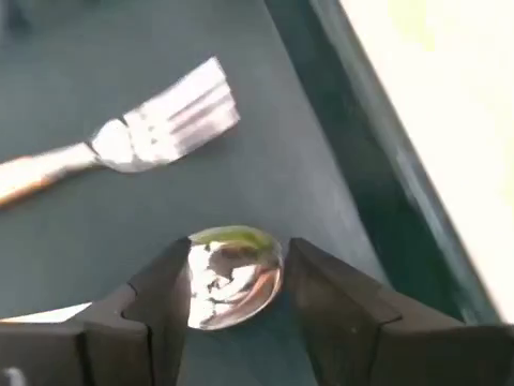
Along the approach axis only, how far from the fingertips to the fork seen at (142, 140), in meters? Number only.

0.052

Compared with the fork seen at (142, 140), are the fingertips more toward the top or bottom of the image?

Bottom

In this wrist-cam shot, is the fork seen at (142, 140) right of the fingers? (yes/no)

No

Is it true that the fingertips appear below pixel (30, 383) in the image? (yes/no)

No

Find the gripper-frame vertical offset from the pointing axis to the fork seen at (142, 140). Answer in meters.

up 0.025

